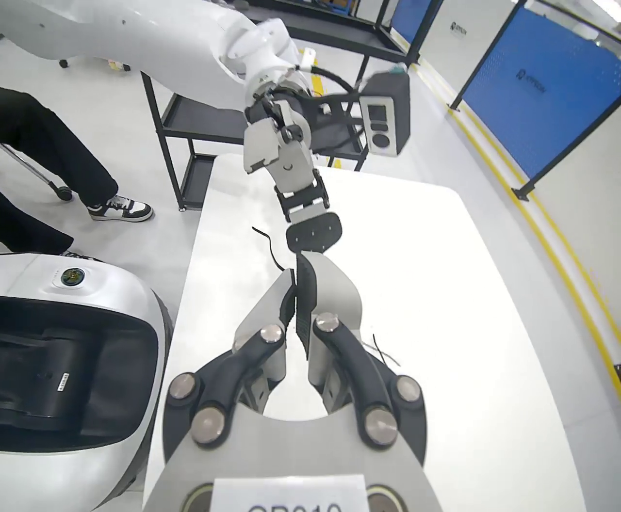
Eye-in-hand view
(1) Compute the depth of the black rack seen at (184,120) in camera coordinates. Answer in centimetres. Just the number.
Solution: 77.6
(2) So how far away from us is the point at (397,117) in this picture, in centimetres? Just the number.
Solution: 18.7
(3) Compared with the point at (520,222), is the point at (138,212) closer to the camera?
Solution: Yep.
